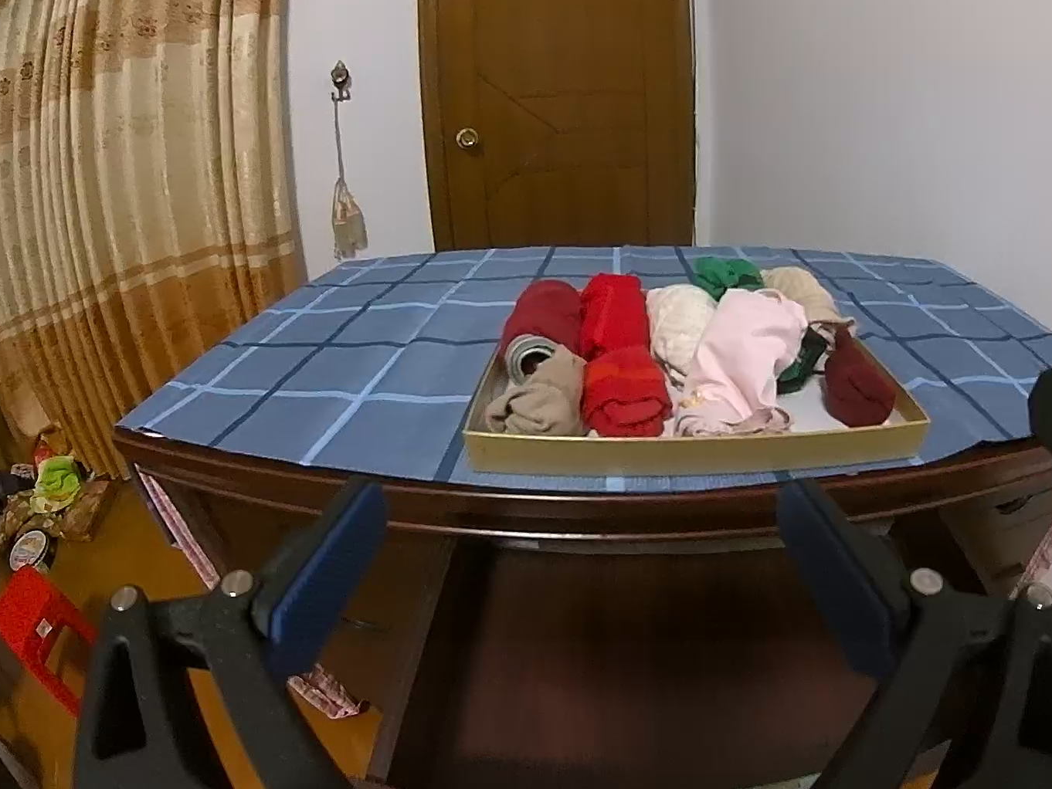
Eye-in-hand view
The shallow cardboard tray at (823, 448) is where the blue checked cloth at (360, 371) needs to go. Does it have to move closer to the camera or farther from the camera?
closer
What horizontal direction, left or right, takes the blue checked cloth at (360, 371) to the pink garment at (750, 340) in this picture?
right
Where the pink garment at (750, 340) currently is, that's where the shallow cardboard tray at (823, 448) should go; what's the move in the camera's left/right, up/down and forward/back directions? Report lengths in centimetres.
left by 4.0 centimetres / up by 6.7 centimetres / forward by 3.5 centimetres
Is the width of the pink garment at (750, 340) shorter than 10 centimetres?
yes
